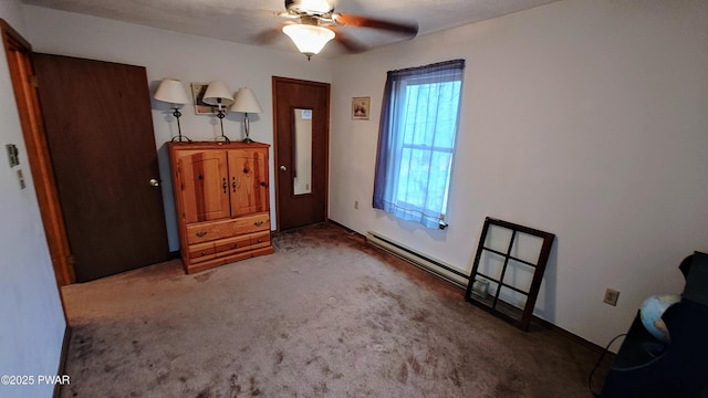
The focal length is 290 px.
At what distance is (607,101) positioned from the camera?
1758 millimetres

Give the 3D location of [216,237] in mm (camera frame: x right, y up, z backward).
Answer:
(-1368, -379, -2842)

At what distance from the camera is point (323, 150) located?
13.2 ft

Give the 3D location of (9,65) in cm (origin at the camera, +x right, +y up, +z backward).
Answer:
(-196, 76, -162)

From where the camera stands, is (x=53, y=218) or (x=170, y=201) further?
(x=170, y=201)

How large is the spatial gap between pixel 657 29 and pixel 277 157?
336 cm

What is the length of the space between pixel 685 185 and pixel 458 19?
178 cm

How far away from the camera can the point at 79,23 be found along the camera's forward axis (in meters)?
2.30

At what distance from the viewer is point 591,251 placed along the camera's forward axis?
1929 millimetres

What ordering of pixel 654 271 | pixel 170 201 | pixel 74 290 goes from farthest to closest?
1. pixel 170 201
2. pixel 74 290
3. pixel 654 271

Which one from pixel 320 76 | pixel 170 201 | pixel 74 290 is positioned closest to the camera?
pixel 74 290

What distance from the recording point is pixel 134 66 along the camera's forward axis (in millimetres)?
2465

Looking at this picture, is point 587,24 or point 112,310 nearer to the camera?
point 587,24

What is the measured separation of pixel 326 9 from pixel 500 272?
231 centimetres

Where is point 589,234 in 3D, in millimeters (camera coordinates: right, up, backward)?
(1583, -242, -1927)

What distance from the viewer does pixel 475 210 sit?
252 cm

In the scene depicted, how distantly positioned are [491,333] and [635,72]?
188 centimetres

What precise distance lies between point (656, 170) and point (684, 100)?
386mm

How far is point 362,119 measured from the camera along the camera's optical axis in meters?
3.45

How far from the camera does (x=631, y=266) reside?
178 cm

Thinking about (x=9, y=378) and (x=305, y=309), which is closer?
(x=9, y=378)

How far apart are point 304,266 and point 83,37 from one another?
8.88 ft

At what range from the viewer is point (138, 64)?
258cm
